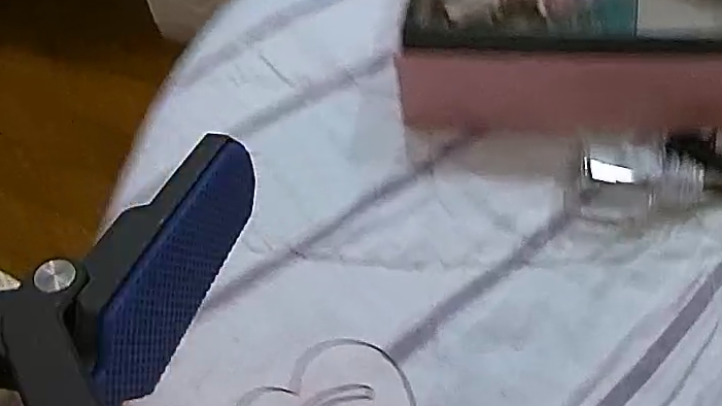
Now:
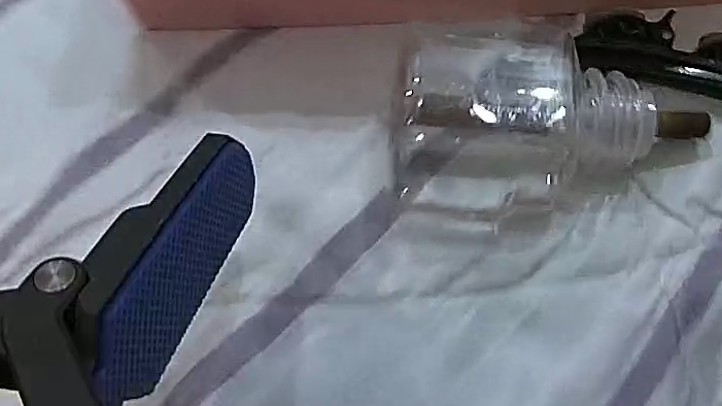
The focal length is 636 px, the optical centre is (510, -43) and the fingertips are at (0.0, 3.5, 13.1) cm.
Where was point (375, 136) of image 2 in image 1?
[553, 187]
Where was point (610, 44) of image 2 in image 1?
[681, 145]
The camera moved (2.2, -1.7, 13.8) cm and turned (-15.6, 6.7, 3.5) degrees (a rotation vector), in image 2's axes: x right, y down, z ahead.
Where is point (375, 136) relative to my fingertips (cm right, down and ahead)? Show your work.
In image 1: (553, 187)
Lens distortion: too large to triangulate
Depth ≈ 14.3 cm
Right of the camera ≈ -3.2 cm
Down from the camera ≈ 4.2 cm
From the fingertips = (right, down, depth) − fingertips = (-3.2, 4.2, 14.3) − (0.0, 3.5, 13.1) = (-3.2, 0.7, 1.2) cm
Between the fingers? maybe
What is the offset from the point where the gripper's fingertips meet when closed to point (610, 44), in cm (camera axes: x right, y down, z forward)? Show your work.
In image 1: (681, 145)
Lens distortion: too large to triangulate
Depth ≈ 15.6 cm
Right of the camera = (x − centre x) × depth ÷ focal length = (610 − 510) × 15.6 ÷ 636 = 2.5 cm
Down from the camera = (y − centre y) × depth ÷ focal length = (44 − (-43)) × 15.6 ÷ 636 = 2.1 cm
From the fingertips = (right, down, depth) − fingertips = (2.5, 2.1, 15.6) − (0.0, 3.5, 13.1) = (2.5, -1.4, 2.5) cm
Between the fingers? no
